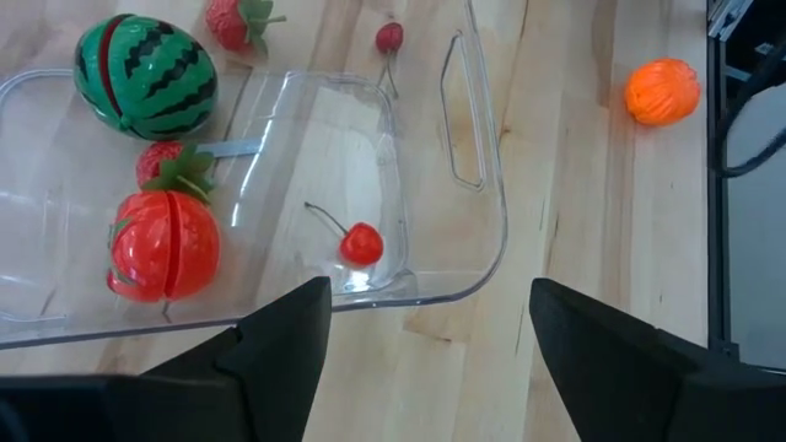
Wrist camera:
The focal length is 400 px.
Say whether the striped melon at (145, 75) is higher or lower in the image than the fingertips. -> higher
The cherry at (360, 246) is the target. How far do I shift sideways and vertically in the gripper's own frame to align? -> left 3.1 centimetres, down 3.6 centimetres
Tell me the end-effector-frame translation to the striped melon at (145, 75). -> left 12.7 centimetres, up 5.8 centimetres, forward 9.8 centimetres
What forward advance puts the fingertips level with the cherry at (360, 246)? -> 11.7 centimetres
